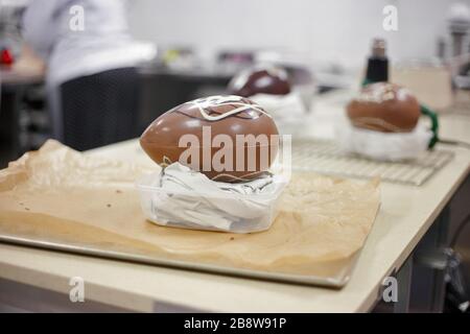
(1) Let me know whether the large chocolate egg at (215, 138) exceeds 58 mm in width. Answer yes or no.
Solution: yes
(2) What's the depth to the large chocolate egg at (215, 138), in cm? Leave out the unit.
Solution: 130.2
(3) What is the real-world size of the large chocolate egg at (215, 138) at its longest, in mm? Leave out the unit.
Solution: 195
